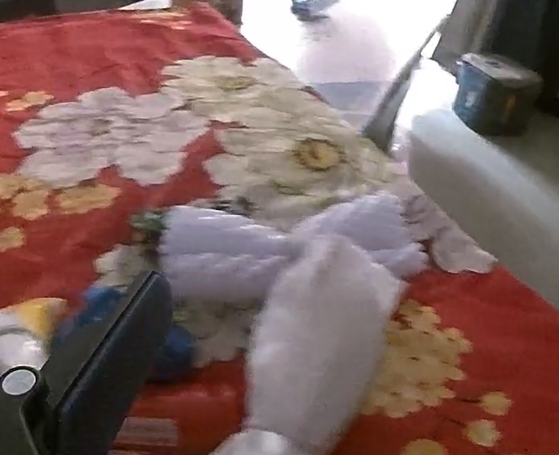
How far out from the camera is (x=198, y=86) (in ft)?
1.52

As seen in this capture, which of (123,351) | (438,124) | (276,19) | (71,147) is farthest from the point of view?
(438,124)

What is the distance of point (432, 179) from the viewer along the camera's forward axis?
145.3 centimetres

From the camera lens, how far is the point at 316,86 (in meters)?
0.87

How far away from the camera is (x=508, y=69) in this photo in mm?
1652

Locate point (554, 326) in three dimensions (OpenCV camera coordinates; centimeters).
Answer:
(16.5, 6.7, 27.0)

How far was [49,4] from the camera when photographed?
1.77 meters

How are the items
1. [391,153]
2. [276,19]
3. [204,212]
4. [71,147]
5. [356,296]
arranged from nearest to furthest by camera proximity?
[356,296]
[204,212]
[71,147]
[276,19]
[391,153]

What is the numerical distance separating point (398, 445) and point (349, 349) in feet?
0.22

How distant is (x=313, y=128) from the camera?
415 mm

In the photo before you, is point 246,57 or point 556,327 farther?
point 246,57

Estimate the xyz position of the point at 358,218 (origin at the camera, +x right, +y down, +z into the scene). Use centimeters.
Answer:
(4.6, -0.5, 28.9)

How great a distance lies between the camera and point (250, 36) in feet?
3.34

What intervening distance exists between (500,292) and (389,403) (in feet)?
0.38

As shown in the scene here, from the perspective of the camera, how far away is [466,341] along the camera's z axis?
0.26 metres

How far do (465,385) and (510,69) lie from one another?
5.739 ft

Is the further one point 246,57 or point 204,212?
point 246,57

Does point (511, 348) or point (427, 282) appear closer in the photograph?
point (511, 348)

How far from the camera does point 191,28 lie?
0.58m

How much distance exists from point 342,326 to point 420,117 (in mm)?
1709

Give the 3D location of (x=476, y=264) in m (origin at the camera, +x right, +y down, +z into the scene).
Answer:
(0.128, 0.027, 0.311)

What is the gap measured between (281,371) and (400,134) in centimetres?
155.8

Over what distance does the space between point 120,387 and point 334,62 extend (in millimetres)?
978
